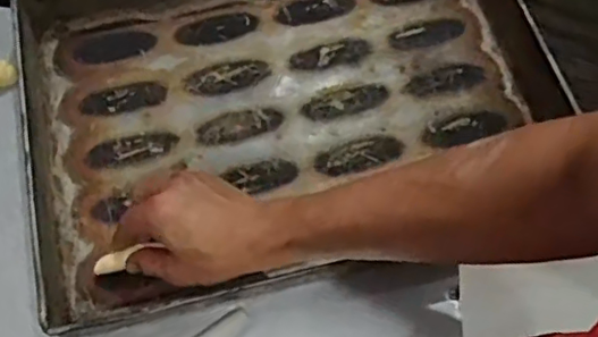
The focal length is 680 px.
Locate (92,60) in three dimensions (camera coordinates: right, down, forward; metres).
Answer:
(-0.218, -0.114, 0.706)

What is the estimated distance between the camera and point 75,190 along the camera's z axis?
0.647 metres

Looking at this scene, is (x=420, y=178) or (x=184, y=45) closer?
(x=420, y=178)

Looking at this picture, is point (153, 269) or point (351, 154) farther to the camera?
point (351, 154)

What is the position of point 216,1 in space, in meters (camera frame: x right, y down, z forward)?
(-0.092, -0.186, 0.747)

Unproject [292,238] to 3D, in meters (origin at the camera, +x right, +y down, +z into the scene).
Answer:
(-0.005, 0.053, 0.515)

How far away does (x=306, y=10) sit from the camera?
0.749 m

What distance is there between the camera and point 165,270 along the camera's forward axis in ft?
1.841

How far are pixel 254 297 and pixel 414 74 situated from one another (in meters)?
0.287

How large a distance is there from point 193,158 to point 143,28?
6.41 inches

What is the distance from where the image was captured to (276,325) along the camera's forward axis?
60.2cm

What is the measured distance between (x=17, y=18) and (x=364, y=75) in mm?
356

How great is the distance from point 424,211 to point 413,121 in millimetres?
230

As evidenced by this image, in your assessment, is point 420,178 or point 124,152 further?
point 124,152

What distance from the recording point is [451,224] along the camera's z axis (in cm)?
47.9

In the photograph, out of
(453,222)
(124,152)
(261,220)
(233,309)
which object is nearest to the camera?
(453,222)

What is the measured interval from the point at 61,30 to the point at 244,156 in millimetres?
247

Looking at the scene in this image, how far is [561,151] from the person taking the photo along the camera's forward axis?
43.8cm

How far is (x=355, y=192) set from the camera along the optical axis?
0.518 metres

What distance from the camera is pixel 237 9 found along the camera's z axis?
2.437 feet

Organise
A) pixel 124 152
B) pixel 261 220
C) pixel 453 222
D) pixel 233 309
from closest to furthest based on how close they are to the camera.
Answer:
pixel 453 222
pixel 261 220
pixel 233 309
pixel 124 152

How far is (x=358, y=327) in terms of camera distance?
610mm

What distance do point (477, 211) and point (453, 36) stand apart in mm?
323
